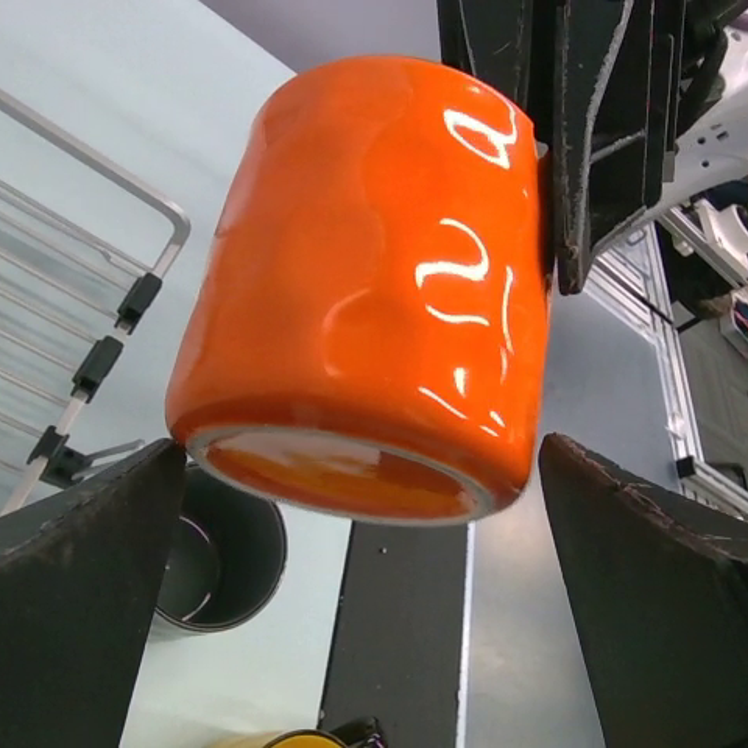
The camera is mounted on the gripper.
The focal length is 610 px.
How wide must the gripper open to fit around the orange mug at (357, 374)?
Roughly 0.074 meters.

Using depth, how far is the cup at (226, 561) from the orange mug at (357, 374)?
Roughly 0.322 meters.

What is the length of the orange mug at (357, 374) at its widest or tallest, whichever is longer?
Roughly 0.106 meters.

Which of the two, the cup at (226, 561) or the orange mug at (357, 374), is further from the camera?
The cup.

